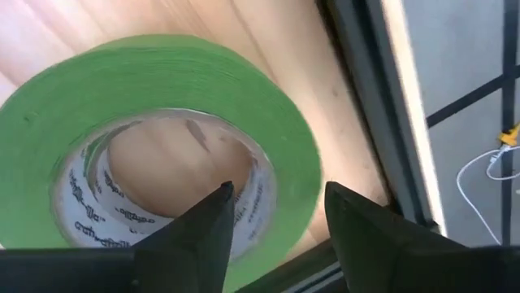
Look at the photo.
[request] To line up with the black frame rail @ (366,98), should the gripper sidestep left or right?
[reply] Right
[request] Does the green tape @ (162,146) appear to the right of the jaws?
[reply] No
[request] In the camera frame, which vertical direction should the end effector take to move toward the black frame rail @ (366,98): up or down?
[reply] Up
